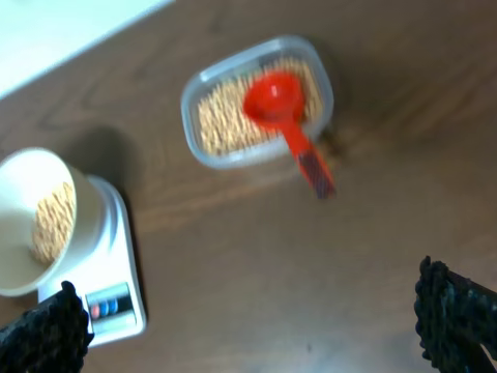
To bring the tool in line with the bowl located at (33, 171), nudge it left.
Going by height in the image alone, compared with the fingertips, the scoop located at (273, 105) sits higher.
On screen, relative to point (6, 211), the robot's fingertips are lower.
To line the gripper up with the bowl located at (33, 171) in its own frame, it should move 26.7 cm left and 9.2 cm down.
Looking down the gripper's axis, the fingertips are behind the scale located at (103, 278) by 26.5 cm.
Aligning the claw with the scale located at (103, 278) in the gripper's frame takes 17.5 cm left and 21.3 cm down.
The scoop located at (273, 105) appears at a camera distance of 35.9 cm.
